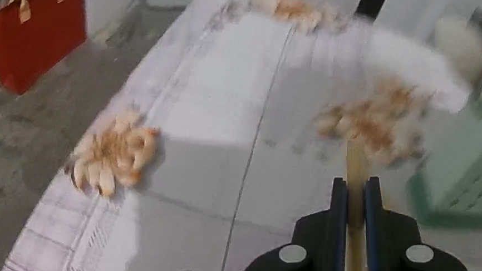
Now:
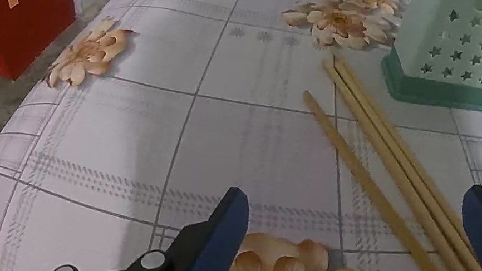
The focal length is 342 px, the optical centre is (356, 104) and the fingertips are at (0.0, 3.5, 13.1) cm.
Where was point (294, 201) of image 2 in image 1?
out of view
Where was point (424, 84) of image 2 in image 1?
[450, 216]
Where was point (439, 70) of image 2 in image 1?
[465, 204]
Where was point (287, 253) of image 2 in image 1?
out of view
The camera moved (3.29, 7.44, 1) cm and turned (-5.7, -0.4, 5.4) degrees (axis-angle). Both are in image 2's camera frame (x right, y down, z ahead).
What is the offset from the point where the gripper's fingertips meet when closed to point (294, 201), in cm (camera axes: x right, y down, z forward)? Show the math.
Same point in image 1: out of view, so can't triangulate
Depth by eye ≈ 18.5 cm
Right of the camera ≈ -3.5 cm
Down from the camera ≈ 5.4 cm
From the fingertips = (right, down, depth) − fingertips = (-3.5, 5.4, 18.5) − (0.0, 3.5, 13.1) = (-3.5, 1.9, 5.4) cm
Would the fingertips close on that exact spot? no
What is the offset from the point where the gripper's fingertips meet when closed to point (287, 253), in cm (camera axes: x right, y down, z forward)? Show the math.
Same point in image 1: out of view, so can't triangulate
Depth by eye ≈ 16.2 cm
Right of the camera ≈ -3.6 cm
Down from the camera ≈ 7.7 cm
From the fingertips = (right, down, depth) − fingertips = (-3.6, 7.7, 16.2) − (0.0, 3.5, 13.1) = (-3.6, 4.2, 3.1) cm
Would the fingertips close on that exact spot? no
